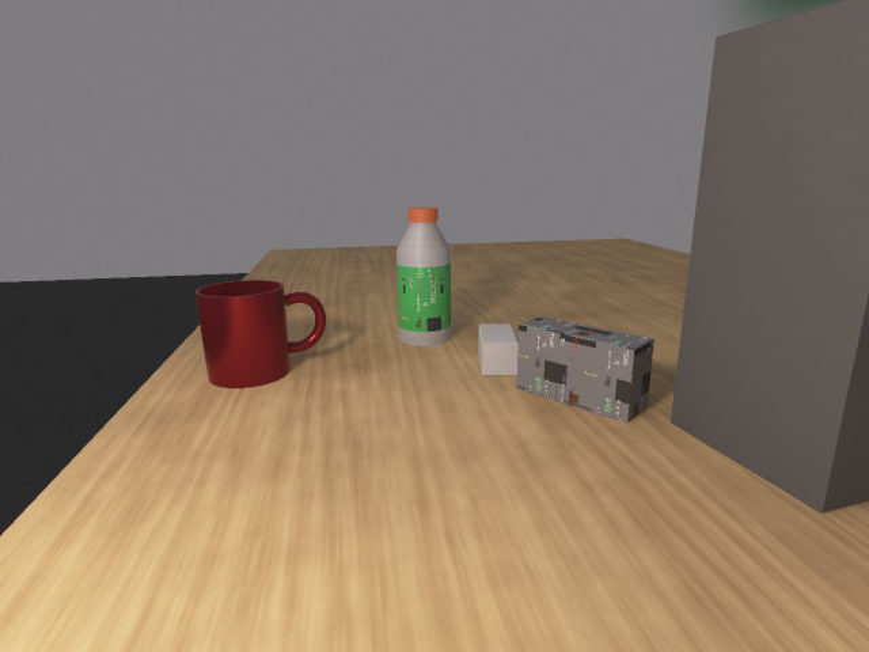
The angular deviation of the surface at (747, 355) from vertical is 0 deg.
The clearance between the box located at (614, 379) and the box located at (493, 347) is 17 mm.
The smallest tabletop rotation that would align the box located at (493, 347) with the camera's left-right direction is 89 deg.
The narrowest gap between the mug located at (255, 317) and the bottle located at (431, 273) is 86 mm.
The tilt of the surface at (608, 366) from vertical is 0 deg.
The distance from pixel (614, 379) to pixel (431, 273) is 219 mm.
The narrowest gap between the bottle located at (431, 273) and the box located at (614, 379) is 127 mm.
